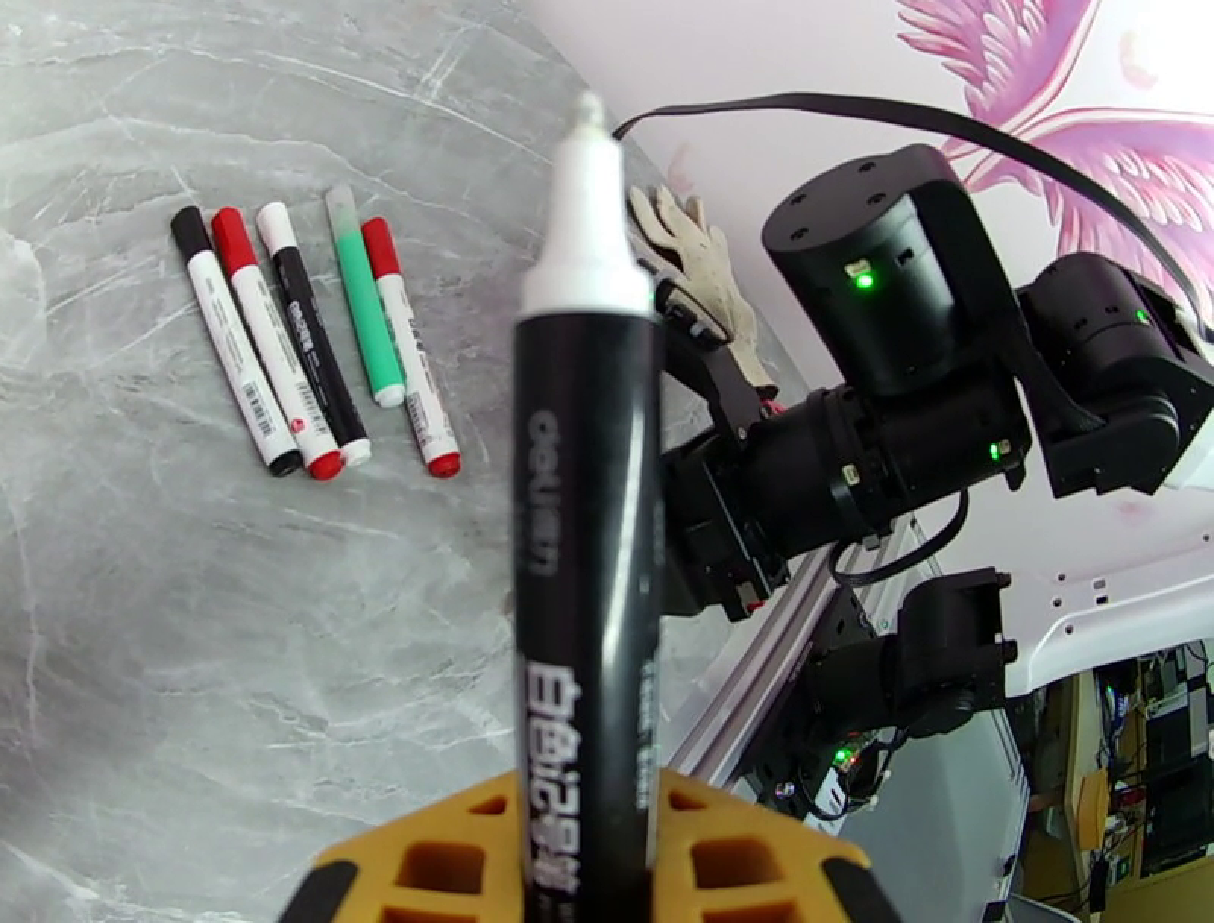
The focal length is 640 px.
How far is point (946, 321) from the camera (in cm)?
16.9
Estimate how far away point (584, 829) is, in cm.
5.4
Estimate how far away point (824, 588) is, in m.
0.46
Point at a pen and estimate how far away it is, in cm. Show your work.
Location: (588, 334)
Edge pixels: (515, 508), (657, 508)
Size in the image = 657 - 515 = 142 px
Actual size ≈ 1.2 cm
Depth = focal length * actual size / size in the image = 640 * 1.2 / 142 = 5.4 cm
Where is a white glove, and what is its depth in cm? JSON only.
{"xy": [676, 245], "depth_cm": 49.2}
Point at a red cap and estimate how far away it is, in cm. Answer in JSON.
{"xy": [377, 236], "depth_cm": 30.1}
